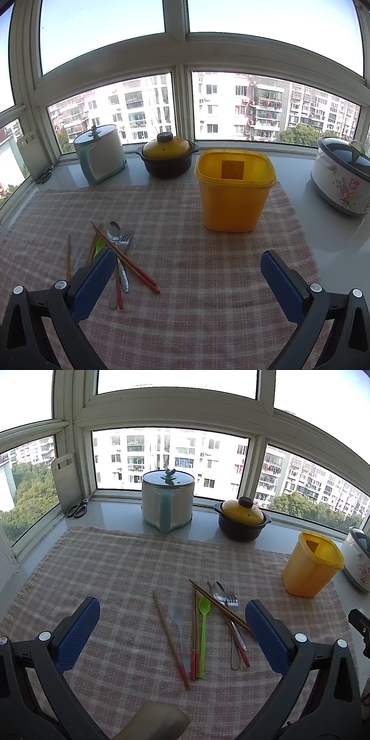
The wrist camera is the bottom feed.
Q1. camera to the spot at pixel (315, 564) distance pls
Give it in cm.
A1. Somewhere near 31.0 cm.

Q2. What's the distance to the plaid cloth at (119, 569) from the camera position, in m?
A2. About 0.409 m from the camera.

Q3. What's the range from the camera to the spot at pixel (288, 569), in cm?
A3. 40.9 cm, roughly.

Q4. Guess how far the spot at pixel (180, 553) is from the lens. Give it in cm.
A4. Close to 47.3 cm.

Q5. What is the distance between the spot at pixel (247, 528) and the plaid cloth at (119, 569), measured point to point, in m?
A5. About 0.374 m, straight-line.

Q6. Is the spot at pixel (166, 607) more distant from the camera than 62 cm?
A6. No.

